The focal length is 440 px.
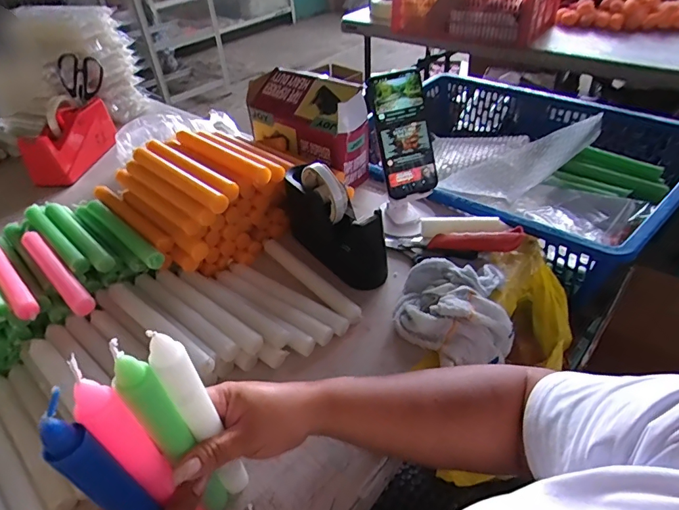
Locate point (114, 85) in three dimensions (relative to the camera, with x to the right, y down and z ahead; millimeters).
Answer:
(-525, -396, 1023)

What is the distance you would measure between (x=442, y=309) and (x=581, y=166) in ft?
1.72

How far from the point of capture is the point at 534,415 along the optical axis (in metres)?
0.34

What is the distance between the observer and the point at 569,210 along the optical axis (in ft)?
2.45

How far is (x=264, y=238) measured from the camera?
661 millimetres

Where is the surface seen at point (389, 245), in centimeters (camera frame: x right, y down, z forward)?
(7.3, -1.4, 64.7)

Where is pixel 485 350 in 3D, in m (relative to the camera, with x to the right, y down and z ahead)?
(0.166, 0.108, 0.498)

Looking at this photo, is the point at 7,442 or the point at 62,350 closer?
the point at 7,442

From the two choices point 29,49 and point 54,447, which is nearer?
point 54,447

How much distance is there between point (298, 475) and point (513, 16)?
129.0cm

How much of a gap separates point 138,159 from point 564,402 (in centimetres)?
59.3

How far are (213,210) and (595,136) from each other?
0.73m

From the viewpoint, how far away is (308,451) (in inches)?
16.56

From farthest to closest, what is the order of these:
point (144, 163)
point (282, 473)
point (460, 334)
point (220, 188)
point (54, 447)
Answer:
point (144, 163) → point (220, 188) → point (460, 334) → point (282, 473) → point (54, 447)

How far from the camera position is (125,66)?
1.04 metres

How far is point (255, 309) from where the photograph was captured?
1.726 ft

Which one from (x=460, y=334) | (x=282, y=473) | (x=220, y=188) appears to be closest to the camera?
(x=282, y=473)

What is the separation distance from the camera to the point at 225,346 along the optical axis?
476mm

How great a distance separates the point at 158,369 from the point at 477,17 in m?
1.40

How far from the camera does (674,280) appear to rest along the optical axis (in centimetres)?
85.7

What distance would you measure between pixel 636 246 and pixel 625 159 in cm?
36.3

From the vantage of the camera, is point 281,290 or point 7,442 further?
point 281,290

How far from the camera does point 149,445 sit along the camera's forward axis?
29.6 cm
